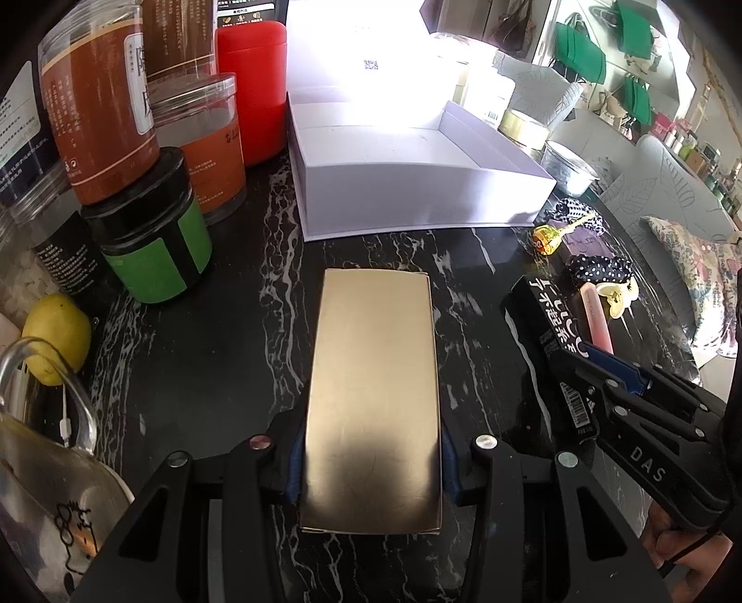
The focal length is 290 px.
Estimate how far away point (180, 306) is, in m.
0.151
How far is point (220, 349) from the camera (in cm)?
14.1
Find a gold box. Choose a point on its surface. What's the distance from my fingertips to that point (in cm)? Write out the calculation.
Where the fingertips would meet: pixel (369, 388), depth ≈ 13.1 cm
Gold box: pixel (372, 451), depth ≈ 8.2 cm
Ahead = object depth - fingertip depth = 8.2 - 13.1 = -4.9 cm
Right of the fingertips ≈ 0.1 cm
Down from the fingertips ≈ 0.8 cm
Total distance = √(ahead² + right² + down²) = √((-4.9)² + 0.1² + 0.8²) = 5.0 cm
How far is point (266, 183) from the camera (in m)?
0.228
